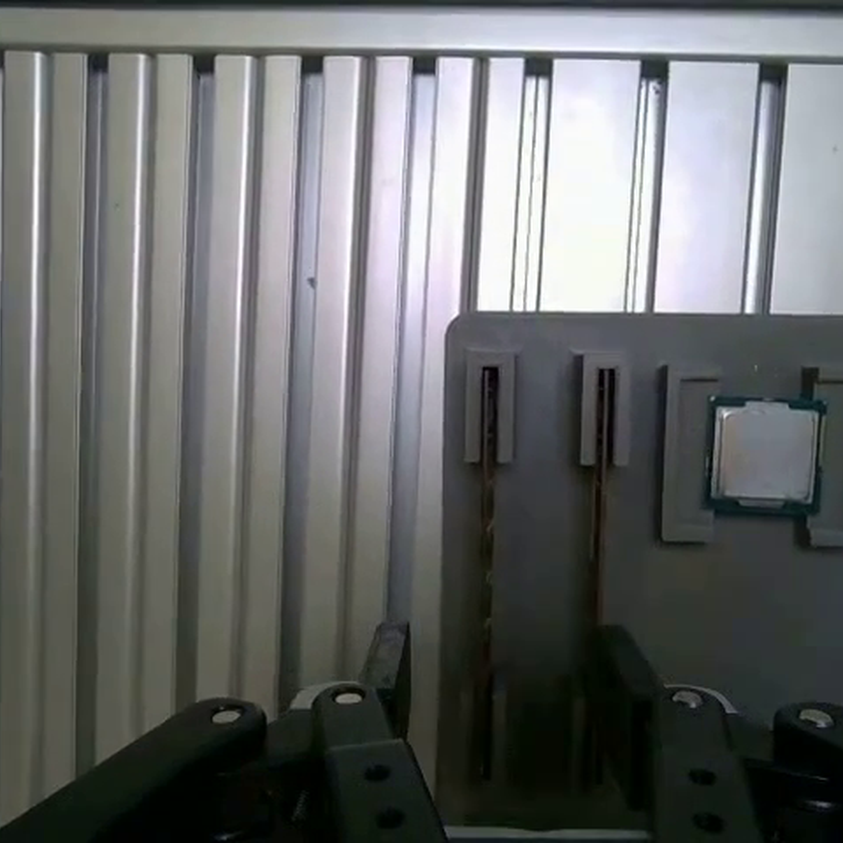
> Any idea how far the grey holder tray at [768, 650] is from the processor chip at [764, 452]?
The segment joining the grey holder tray and the processor chip has a length of 2.8 inches.
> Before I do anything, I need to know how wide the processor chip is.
To fit around the processor chip, the fingers should spread 1.4 inches.
